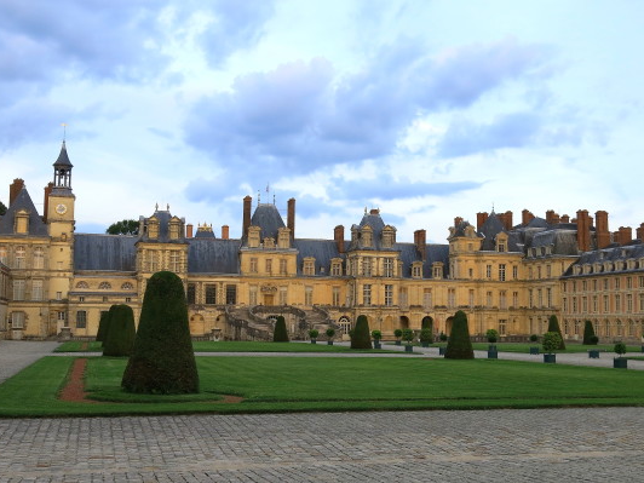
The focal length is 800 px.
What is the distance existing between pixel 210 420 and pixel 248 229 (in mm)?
59244

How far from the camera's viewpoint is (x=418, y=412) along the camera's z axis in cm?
1706

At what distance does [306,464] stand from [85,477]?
2.98m

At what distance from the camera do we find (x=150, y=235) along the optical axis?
70349 mm

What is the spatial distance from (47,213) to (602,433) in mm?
63597

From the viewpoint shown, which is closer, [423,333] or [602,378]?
[602,378]

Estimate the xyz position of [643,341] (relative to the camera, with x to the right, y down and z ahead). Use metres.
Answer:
(25.52, 7.98, 63.48)

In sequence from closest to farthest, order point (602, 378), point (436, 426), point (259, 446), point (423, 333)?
point (259, 446) < point (436, 426) < point (602, 378) < point (423, 333)

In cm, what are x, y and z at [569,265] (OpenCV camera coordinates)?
(2376, 233, 7682)

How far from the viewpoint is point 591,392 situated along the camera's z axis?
68.5 ft

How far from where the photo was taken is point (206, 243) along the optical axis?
75932 mm

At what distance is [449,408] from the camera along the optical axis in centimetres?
1758

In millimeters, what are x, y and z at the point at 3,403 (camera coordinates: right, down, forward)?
(-6729, 3423, 17009)

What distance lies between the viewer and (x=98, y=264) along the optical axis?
235 feet

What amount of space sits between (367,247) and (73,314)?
27.2 meters

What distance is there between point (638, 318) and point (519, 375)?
44.2 meters

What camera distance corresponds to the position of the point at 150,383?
18527mm

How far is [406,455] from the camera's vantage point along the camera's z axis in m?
11.9

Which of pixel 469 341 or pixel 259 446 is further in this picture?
pixel 469 341

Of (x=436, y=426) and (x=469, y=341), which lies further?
(x=469, y=341)

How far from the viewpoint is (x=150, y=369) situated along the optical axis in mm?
18511

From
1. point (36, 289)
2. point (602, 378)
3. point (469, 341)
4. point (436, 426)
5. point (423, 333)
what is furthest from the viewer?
point (36, 289)

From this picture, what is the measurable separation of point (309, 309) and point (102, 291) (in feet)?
60.7
